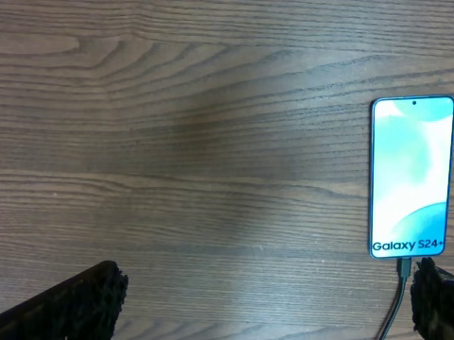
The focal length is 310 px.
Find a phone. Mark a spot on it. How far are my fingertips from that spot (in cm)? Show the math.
Where the fingertips would meet: pixel (269, 279), depth ≈ 9.5 cm
Phone: pixel (411, 177), depth ≈ 28.9 cm
Forward = object depth - fingertip depth = 28.9 - 9.5 = 19.4 cm
Right of the fingertips ≈ 13.3 cm
Down from the fingertips ≈ -2.8 cm
Total distance = sqrt(forward^2 + right^2 + down^2) = sqrt(19.4^2 + 13.3^2 + (-2.8)^2) = 23.7 cm
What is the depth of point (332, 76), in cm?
27.7
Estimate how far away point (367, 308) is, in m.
0.329
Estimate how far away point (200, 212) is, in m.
0.303
